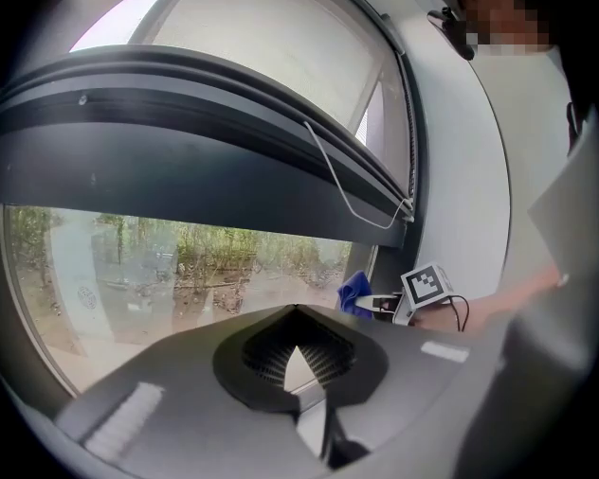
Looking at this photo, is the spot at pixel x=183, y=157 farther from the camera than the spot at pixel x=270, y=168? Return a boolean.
false

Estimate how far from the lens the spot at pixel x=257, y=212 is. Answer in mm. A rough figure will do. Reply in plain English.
I'd say 114 mm.

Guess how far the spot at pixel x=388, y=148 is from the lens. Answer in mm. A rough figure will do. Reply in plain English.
About 388 mm from the camera.

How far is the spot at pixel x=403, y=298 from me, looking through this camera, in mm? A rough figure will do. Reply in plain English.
203 mm.

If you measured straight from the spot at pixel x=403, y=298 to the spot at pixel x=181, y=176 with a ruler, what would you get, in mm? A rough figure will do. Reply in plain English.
My estimate is 321 mm.

